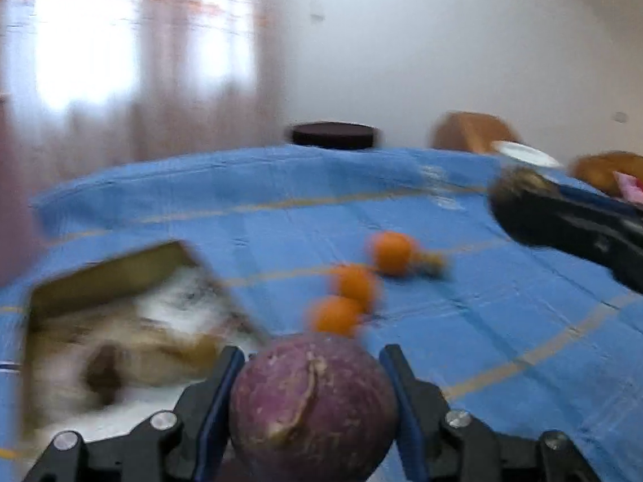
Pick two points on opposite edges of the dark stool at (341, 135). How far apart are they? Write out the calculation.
Actual size ≈ 53.6 cm
Endpoints: (291, 131), (376, 139)
Size in the image = √((376 - 291)² + (139 - 131)²) = 85 px
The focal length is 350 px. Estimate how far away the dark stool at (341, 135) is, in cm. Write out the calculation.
Depth = focal length · actual size / size in the image = 350 · 53.6 / 85 = 220.7 cm
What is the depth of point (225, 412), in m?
0.09
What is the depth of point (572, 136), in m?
2.00
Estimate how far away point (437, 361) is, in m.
0.22
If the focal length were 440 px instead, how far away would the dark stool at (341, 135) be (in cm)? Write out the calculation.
Depth = focal length · actual size / size in the image = 440 · 53.6 / 85 = 277.5 cm
